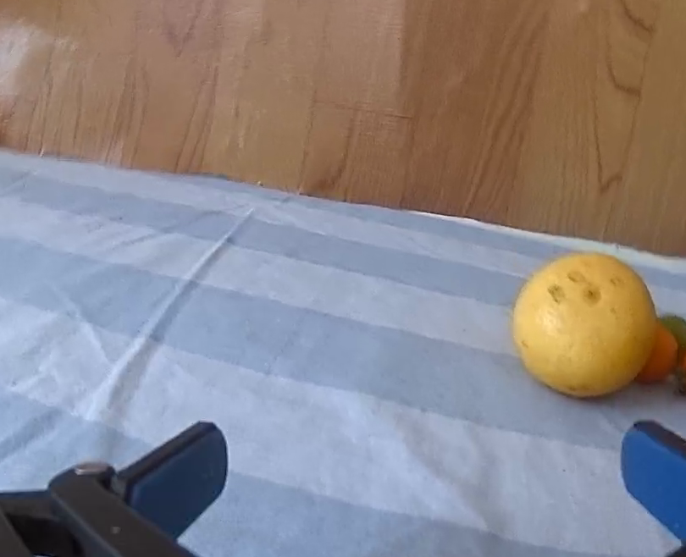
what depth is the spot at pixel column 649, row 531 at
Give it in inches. About 7.5 in
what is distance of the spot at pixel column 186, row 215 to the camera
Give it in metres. About 0.430 m
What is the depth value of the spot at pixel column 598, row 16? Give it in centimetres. About 45.0 cm
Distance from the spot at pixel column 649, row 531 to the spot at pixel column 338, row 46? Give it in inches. About 17.2 in
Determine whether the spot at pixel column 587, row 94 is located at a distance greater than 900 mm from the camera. Nope
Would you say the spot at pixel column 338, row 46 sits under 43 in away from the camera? Yep
